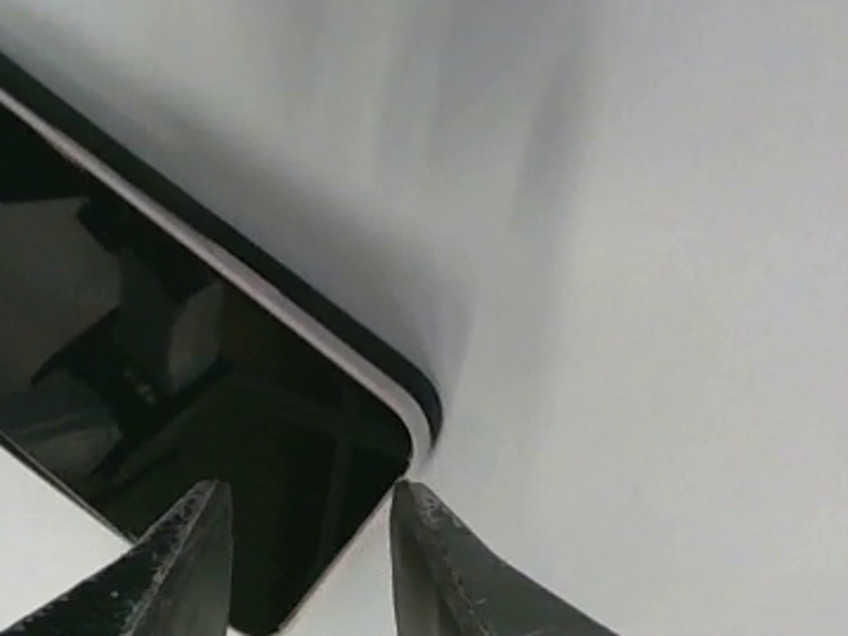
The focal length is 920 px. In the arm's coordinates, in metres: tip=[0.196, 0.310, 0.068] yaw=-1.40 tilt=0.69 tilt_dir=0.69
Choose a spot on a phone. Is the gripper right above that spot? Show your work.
Phone: pixel (105, 325)
Going straight down, the gripper lands at: (379, 411)
Gap right in the picture ≈ -0.064 m
Gap up in the picture ≈ 0.014 m
Picture right, in the arm's axes = (cos(yaw), sin(yaw)) = (cos(-1.40), sin(-1.40)) = (0.170, -0.985)
Picture up, in the arm's axes = (-sin(yaw), cos(yaw)) = (0.985, 0.170)
Move = gap right × picture right + gap up × picture up = -0.064 × (0.170, -0.985) + 0.014 × (0.985, 0.170) = (0.003, 0.065) m
Goal = tip + move = (0.196, 0.310) + (0.003, 0.065) = (0.199, 0.375) m
Length of the move = √(0.003² + 0.065²) = 0.065 m
Lined up (within 0.02 m)? 0.065 ≥ 0.02, so no
